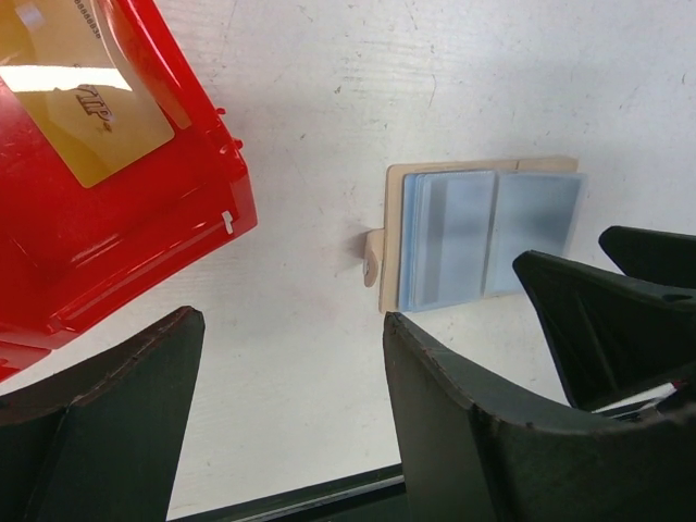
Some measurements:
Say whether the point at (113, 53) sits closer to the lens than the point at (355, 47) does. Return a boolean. true
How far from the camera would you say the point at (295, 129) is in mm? 271 millimeters
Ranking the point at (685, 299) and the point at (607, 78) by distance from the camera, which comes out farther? the point at (607, 78)
